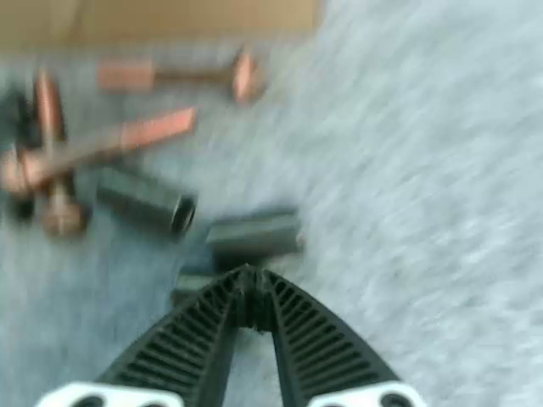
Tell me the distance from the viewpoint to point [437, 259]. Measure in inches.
about 5.7 inches
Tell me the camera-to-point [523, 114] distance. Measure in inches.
about 5.9 inches
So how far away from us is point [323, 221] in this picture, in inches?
about 5.9 inches
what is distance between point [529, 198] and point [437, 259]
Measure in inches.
about 1.6 inches
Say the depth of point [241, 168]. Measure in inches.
about 6.3 inches
